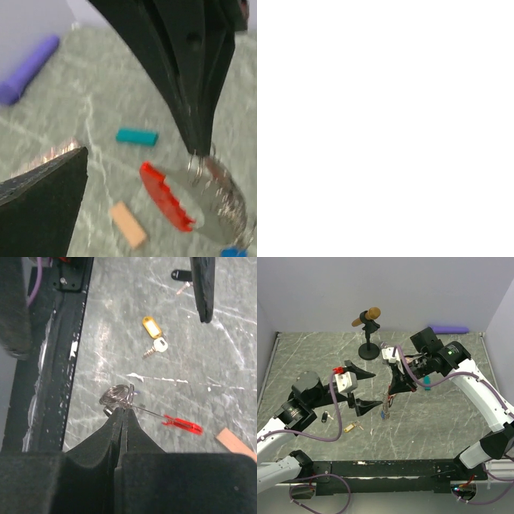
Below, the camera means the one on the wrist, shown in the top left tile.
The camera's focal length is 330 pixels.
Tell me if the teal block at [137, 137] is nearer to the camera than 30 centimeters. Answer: No
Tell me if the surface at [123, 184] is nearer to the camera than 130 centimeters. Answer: Yes
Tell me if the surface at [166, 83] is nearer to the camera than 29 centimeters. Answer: Yes
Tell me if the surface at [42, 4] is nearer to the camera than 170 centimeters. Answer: Yes
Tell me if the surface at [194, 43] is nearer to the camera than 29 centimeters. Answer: Yes
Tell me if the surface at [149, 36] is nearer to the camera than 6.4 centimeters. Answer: No
